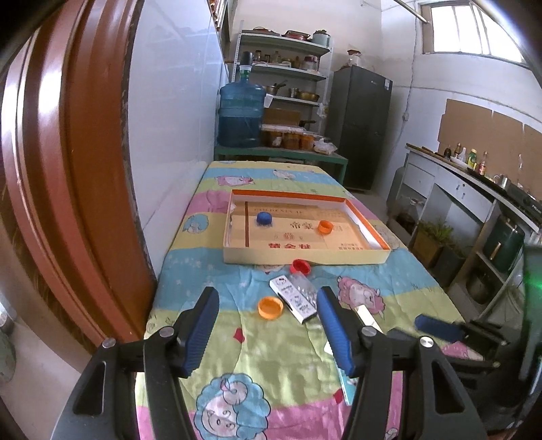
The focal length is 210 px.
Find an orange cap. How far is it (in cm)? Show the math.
Location: (270, 306)
Edges: (257, 308), (283, 308)
Size in the image = 283 − 257 = 26 px
Actual size ≈ 3.1 cm
Depth = focal length × actual size / size in the image = 210 × 3.1 / 26 = 25.0 cm
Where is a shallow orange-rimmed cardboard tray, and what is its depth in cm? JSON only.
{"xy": [292, 236], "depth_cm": 39.2}
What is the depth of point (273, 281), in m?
0.282
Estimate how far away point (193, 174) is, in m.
0.523
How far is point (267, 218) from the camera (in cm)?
40.6
